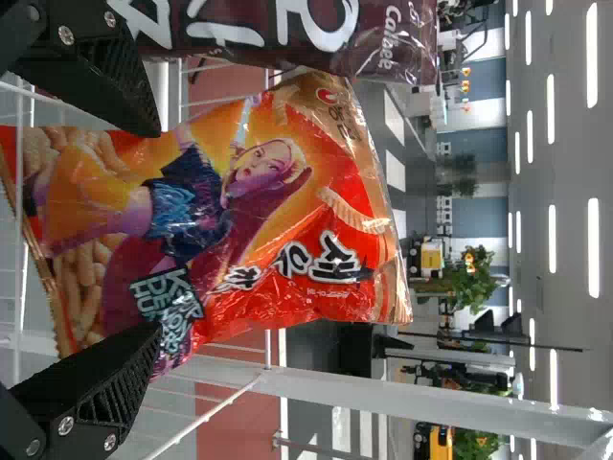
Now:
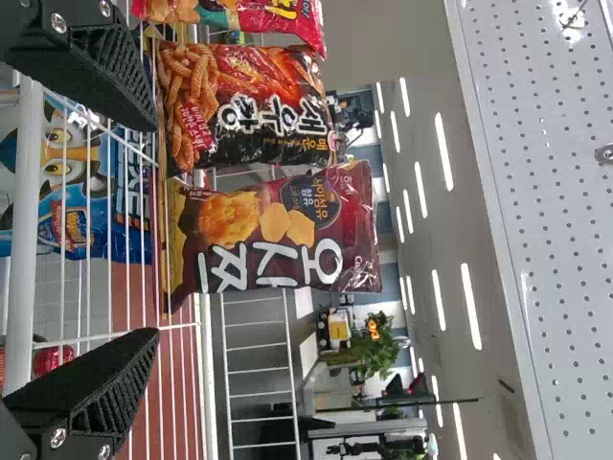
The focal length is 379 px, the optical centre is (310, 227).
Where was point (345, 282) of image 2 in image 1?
[363, 56]
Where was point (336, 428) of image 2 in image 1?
[415, 351]
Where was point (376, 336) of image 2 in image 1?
[472, 270]
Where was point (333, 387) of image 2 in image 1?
[419, 314]
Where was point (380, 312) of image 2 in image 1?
[480, 247]
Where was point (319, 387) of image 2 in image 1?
hidden
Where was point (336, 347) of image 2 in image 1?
[427, 275]
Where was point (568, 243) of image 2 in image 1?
out of view
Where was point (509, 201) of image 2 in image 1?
out of view
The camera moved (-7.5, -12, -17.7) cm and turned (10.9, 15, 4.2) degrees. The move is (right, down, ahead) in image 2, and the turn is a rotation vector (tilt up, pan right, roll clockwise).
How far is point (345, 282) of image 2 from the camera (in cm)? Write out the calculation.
In image 1: (363, 56)
Lens distortion: small
Corrected for the turn = (363, 56) rotated by (-10.9, -15, -4.2) degrees = (253, 137)
Parallax in y = 137 - 282 = -145 px
Pixels from centre = 137 - 227 = -90 px
Depth = (focal length * move down - pixels from centre * move ahead) / parallax = (379 * (-12) - (-90) * (-17.7)) / (-145) = (-4548 - 1593) / (-145) = -6141 / (-145) = 42.4 cm
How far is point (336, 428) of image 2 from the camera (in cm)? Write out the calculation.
In image 1: (415, 351)
Lens distortion: small
Corrected for the turn = (415, 351) rotated by (-10.9, -15, -4.2) degrees = (329, 425)
Parallax in x = 329 - 336 = -7 px, too small to triangulate
Estimated depth ≈ 339.4 cm
